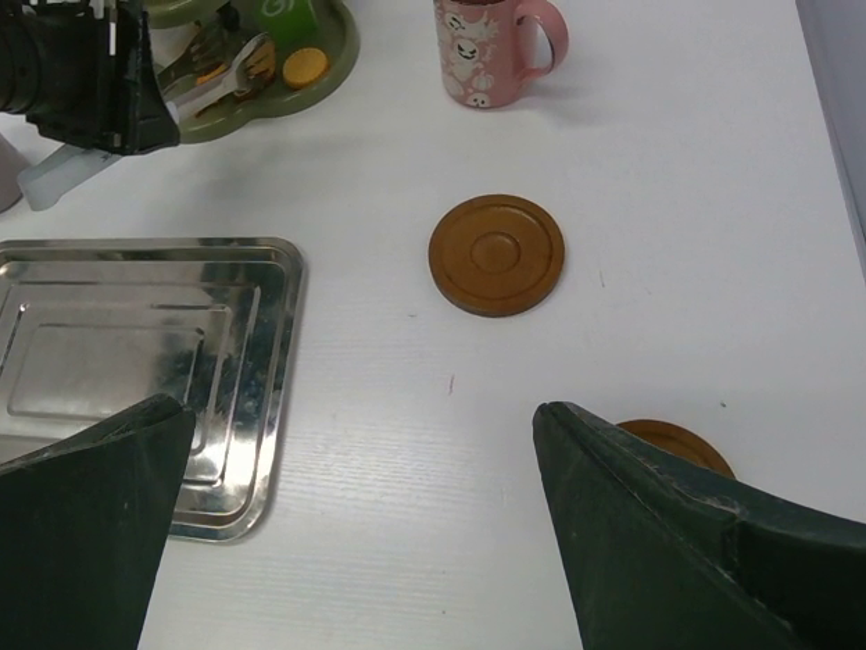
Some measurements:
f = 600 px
### How much is the width of the brown coaster at (494, 249) in cm?
10.7

### Which is closer to where the photo was taken from, the tray at (99, 325) or the pink mug?
pink mug

### How distant is the brown coaster at (494, 249) from the tray at (99, 325) in cm?
36.0

